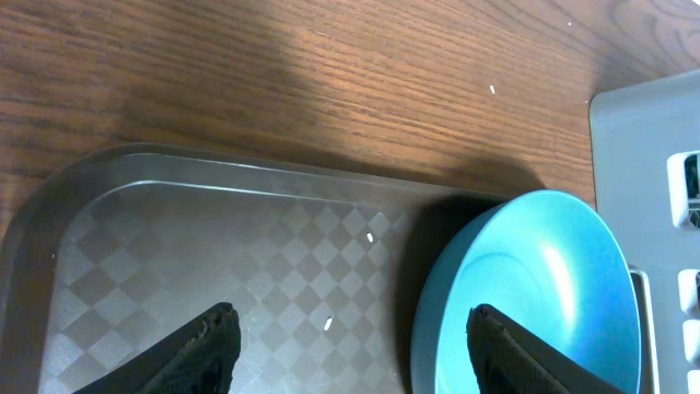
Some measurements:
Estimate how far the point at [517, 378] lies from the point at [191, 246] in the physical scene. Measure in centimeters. ~14.9 centimetres
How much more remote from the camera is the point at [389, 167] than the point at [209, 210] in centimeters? ~5.6 centimetres
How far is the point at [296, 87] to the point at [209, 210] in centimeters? ~8.5 centimetres
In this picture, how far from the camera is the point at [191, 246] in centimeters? ~17.0 centimetres
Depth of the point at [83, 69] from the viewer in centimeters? ~15.6 centimetres
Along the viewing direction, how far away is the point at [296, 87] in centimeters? ~20.4 centimetres
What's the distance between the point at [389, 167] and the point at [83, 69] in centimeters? ~16.6 centimetres
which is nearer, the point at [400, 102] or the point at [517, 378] the point at [517, 378]
